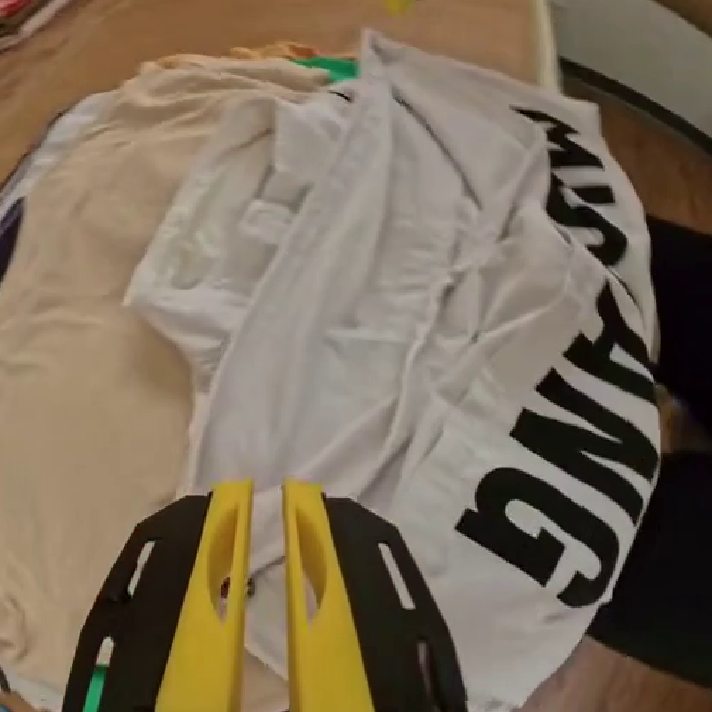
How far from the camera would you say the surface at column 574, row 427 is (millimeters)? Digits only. 278
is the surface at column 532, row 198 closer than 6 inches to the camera no
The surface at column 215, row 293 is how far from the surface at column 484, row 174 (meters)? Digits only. 0.238
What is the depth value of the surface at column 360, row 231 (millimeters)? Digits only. 315
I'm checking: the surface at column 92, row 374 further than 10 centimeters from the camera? yes
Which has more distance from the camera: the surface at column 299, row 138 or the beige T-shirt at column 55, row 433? surface at column 299, row 138
